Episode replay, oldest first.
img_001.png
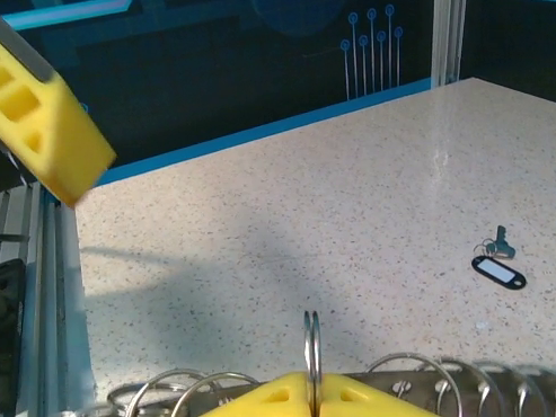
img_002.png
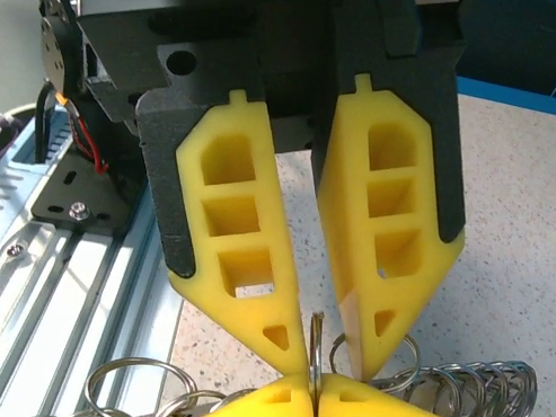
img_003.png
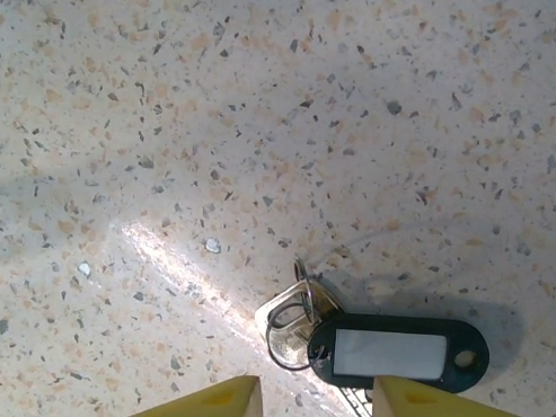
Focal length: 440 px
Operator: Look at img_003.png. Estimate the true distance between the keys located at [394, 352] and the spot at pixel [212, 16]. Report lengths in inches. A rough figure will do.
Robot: ~4 inches
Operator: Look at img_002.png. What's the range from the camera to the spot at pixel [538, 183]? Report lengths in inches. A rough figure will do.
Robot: It's 19 inches away.
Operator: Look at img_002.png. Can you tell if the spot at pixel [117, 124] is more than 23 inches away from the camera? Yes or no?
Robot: no
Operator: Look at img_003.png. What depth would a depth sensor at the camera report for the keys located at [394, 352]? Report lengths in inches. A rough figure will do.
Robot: Looks like 5 inches.
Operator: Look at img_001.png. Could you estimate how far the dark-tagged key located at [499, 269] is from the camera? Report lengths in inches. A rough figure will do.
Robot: That's 15 inches.
